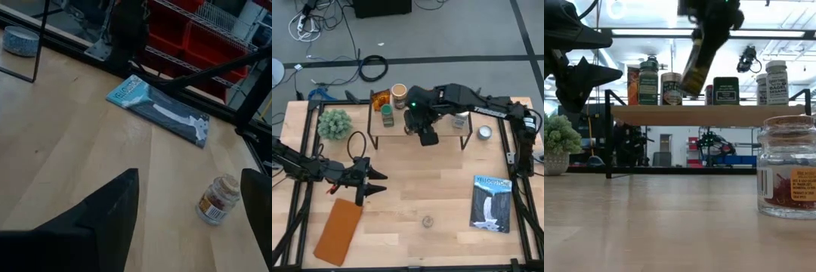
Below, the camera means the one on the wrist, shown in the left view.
Q1. what in-plane offset gets the end effector aligned with the cork-topped jar at pixel x=218, y=199 in the wrist cam view
A1. Right: 0.051 meters / down: 0.121 meters

Q2. Along the viewing direction, how far away is the cork-topped jar at pixel x=218, y=199?
A2. 0.305 meters

